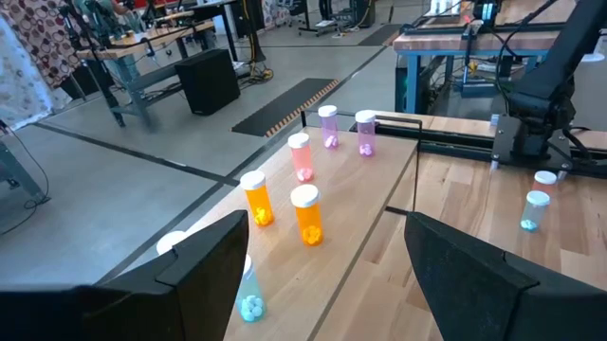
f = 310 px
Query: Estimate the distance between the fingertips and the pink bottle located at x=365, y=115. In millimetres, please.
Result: 327 millimetres.
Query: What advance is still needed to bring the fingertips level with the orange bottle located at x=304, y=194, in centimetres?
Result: 16.8 centimetres.
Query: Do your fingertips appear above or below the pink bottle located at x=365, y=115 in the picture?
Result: Below.
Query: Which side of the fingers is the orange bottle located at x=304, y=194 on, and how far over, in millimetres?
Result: 11 millimetres to the left.
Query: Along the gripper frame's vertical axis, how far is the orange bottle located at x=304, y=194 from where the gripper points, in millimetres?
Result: 62 millimetres down.
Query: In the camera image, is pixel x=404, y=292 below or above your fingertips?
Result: Below.
